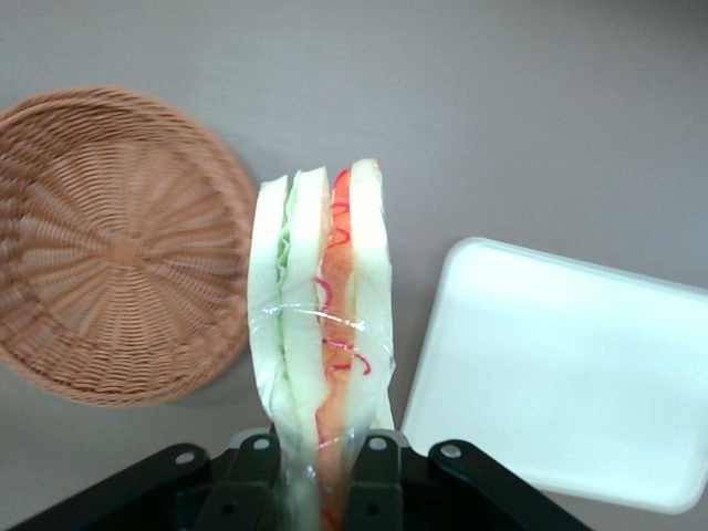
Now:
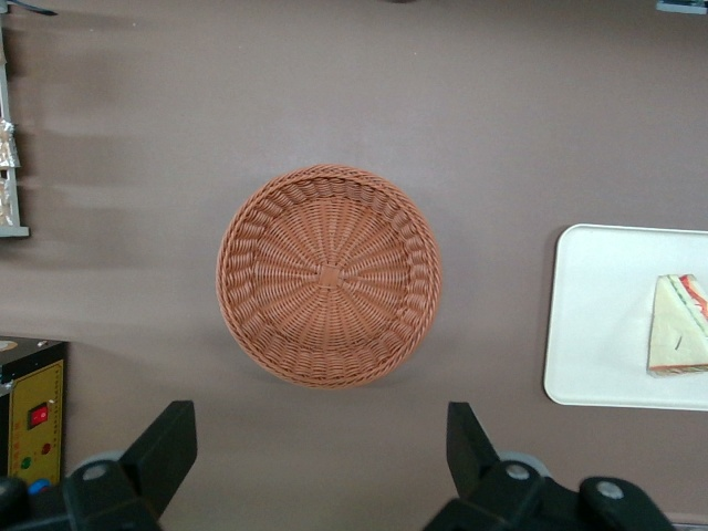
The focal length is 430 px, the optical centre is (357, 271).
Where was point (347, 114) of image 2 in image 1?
[184, 25]
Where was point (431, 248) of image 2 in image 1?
hidden
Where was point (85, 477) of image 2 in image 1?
on the gripper
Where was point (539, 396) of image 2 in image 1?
hidden
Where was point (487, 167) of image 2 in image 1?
[371, 139]
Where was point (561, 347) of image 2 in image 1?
[431, 391]
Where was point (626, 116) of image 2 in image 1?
[570, 104]
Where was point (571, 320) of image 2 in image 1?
[449, 359]
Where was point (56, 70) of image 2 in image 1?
out of view
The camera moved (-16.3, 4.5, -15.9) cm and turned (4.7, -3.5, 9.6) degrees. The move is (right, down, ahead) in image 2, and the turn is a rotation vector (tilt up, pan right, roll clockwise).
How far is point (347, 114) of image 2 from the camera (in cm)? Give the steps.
In image 1: (184, 25)
Lens distortion: small
With the camera's turn undone = (184, 25) rotated by (-4.7, 3.5, -9.6) degrees = (187, 102)
Shift in x = 187 - 347 = -160 px
Pixels from centre = 187 - 357 = -170 px
Depth = (focal length * move right - pixels from centre * move ahead) / shift = (430 * (-16.3) - (-170) * (-15.9)) / (-160) = (-7009 - 2703) / (-160) = -9712 / (-160) = 60.7 cm
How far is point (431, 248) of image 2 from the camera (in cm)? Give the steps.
In image 1: hidden, so can't triangulate
Depth by eye ≈ 55.3 cm
